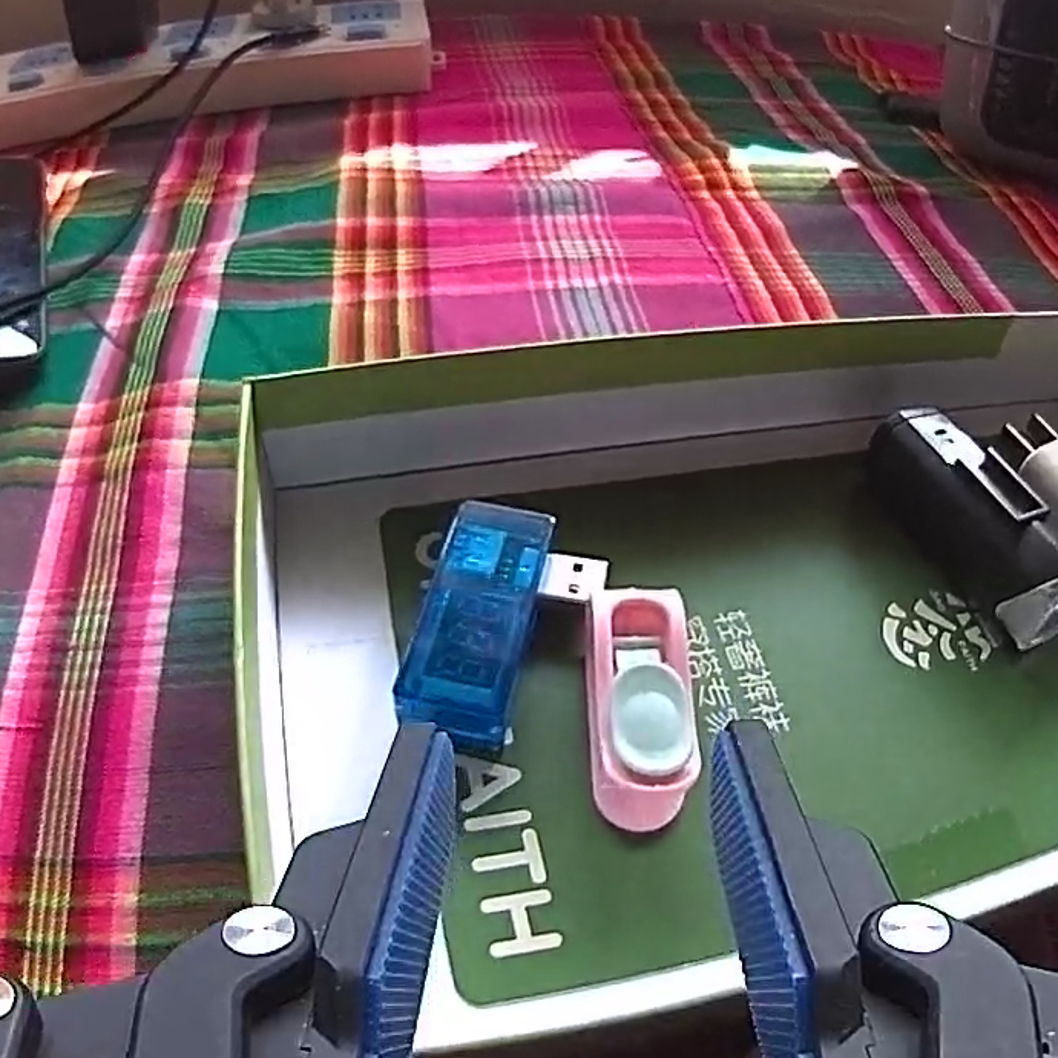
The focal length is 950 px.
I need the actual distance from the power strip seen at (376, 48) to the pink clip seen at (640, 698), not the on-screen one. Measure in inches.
13.1
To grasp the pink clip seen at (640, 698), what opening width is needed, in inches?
0.8
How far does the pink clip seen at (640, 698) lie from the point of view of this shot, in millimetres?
165
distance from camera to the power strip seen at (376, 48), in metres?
0.378
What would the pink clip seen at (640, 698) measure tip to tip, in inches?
1.8
